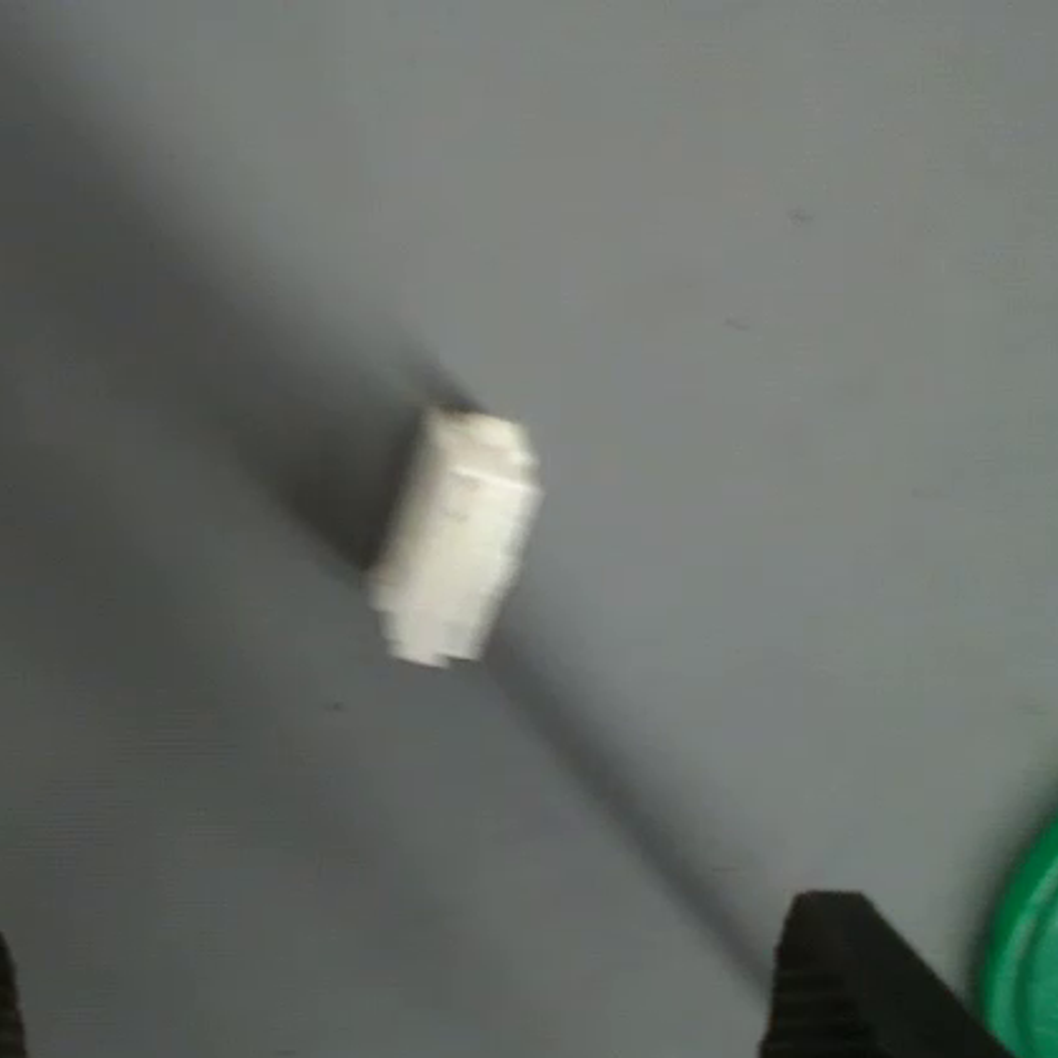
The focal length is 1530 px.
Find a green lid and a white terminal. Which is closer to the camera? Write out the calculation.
Green lid: pixel (1056, 958), depth ≈ 21.9 cm
White terminal: pixel (465, 506), depth ≈ 17.7 cm
Comparison: 17.7 < 21.9
Closer to the camera: white terminal
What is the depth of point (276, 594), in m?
0.202
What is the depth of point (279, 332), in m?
0.190
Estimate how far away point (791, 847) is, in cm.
21.6
